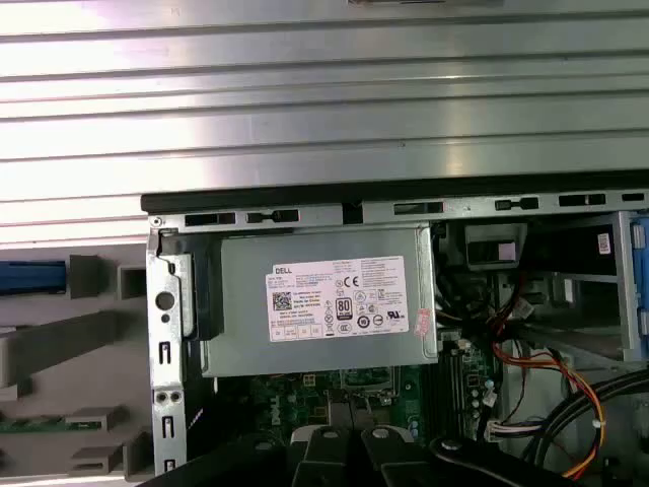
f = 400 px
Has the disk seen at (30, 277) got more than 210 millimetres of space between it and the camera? yes
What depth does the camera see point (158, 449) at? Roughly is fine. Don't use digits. two hundred two millimetres
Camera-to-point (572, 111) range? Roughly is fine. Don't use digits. three hundred eighty-eight millimetres
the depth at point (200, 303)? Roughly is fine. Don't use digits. two hundred nine millimetres
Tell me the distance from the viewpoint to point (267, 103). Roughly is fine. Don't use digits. three hundred eighty-three millimetres
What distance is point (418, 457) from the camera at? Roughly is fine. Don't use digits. ninety-nine millimetres
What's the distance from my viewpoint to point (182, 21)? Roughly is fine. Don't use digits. three hundred eighty-two millimetres
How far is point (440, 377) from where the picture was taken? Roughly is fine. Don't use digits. three hundred fifty-nine millimetres
